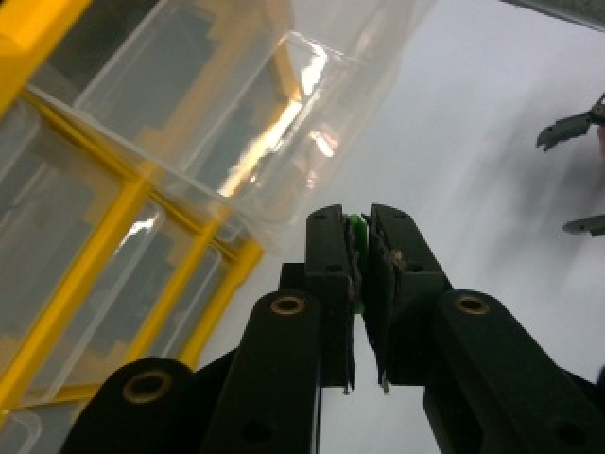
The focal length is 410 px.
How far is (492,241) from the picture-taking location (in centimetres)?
39.4

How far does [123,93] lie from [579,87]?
0.468m

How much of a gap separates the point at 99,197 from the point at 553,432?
0.202 metres

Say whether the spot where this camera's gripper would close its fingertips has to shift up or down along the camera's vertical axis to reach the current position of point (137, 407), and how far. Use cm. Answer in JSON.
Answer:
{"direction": "down", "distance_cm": 1.7}

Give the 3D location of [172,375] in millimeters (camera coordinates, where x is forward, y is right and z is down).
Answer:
(61, -19, 22)

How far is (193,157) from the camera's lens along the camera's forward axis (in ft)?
0.757

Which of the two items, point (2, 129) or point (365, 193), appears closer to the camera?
point (2, 129)

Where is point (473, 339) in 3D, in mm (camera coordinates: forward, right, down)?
(63, 27, 18)

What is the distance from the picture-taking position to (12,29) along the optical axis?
127 millimetres

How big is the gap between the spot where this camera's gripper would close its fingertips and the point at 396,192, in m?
0.321

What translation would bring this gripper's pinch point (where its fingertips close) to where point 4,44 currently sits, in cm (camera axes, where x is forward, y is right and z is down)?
(1.0, -10.1, -6.1)

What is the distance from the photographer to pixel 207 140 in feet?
0.784

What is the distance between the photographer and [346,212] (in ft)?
1.380

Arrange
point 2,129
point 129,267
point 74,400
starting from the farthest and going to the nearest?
point 74,400
point 129,267
point 2,129

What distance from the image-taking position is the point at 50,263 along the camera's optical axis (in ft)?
0.622

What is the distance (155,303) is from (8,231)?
0.439 ft

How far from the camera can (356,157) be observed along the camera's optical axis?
436 millimetres

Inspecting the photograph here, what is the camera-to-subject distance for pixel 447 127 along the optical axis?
0.434 metres

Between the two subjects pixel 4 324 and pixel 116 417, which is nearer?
pixel 116 417

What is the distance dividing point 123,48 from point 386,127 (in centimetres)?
34.2

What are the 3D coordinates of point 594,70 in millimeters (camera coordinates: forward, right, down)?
(433, 319, -170)

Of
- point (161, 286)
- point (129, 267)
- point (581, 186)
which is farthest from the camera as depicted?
point (581, 186)

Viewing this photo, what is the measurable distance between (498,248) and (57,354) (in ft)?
1.197

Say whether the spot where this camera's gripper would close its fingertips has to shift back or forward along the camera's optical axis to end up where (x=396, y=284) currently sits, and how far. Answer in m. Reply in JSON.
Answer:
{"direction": "back", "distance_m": 0.034}

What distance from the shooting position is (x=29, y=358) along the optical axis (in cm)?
19.5

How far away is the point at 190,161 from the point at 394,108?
0.944ft

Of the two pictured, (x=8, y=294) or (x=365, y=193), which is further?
(x=365, y=193)
